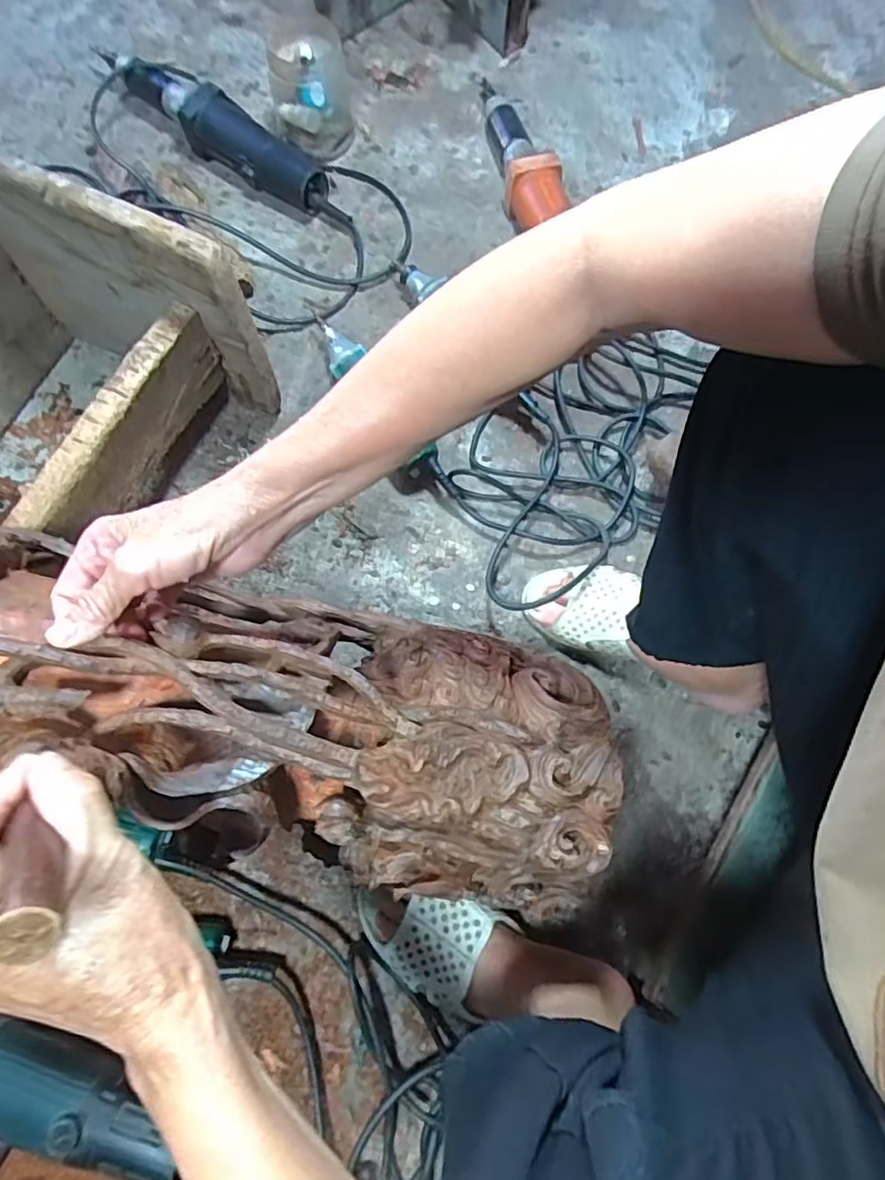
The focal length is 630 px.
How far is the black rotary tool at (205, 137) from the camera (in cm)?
81.4
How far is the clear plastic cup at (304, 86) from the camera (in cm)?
78.7
